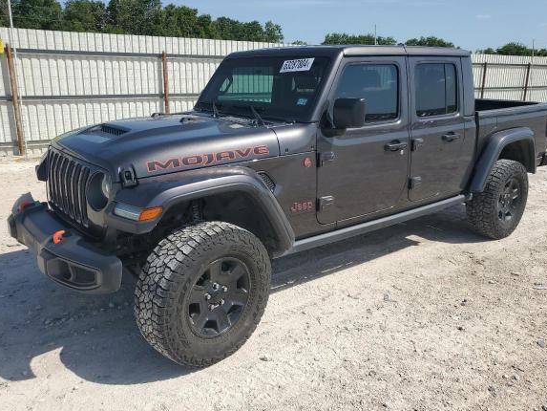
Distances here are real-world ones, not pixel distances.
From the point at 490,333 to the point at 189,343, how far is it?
211 cm

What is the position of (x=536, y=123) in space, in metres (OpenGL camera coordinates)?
(3.00, 0.93, -5.66)

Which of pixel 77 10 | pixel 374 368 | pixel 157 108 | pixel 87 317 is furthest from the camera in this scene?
pixel 77 10

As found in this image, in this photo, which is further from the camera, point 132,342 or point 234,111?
point 234,111

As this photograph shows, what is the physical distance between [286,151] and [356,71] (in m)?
0.96

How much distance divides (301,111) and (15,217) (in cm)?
217

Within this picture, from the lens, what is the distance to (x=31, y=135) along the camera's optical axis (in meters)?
10.6

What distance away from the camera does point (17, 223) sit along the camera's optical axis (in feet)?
11.7

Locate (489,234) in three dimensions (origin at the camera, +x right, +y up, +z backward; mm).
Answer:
(2308, -311, -5347)

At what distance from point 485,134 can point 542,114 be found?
1.22 metres

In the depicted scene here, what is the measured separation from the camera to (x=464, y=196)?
5.01 m

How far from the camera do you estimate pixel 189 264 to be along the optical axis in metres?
2.89

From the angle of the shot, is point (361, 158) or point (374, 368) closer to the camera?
point (374, 368)

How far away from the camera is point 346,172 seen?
381 centimetres

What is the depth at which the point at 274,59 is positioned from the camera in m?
4.14

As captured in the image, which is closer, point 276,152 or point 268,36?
point 276,152

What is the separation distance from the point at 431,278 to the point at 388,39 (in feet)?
121

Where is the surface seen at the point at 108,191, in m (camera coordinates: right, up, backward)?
(-0.95, 0.08, -2.93)

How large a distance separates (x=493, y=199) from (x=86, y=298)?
3.96 m

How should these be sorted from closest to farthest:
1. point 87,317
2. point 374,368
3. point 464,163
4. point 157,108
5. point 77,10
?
point 374,368 → point 87,317 → point 464,163 → point 157,108 → point 77,10

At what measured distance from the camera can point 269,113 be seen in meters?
3.87

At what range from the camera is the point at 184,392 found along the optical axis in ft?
9.61

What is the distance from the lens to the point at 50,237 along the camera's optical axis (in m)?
3.14
